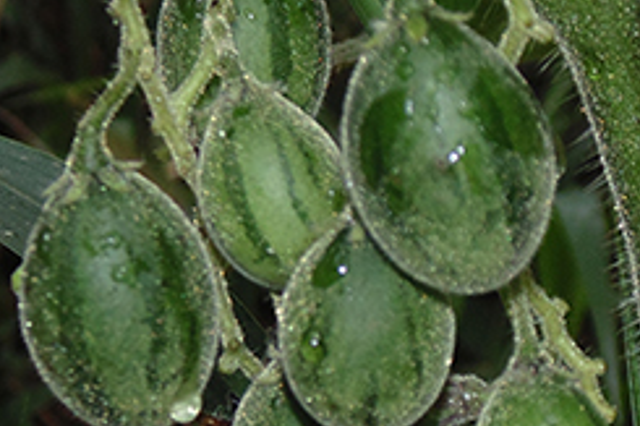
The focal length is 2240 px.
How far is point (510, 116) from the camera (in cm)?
18.4
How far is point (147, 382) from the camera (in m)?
0.19
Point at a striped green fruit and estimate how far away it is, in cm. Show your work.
Pixel: (448, 155)
Opposite edges: (406, 16), (487, 288)
Size in the image = √((487 - 406)² + (288 - 16)²) = 284 px
Actual size ≈ 2.3 cm
Depth = focal length × actual size / size in the image = 2240 × 2.3 / 284 = 18.1 cm
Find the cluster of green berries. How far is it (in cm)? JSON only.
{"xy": [338, 314], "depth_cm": 19.0}
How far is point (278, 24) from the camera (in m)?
0.21
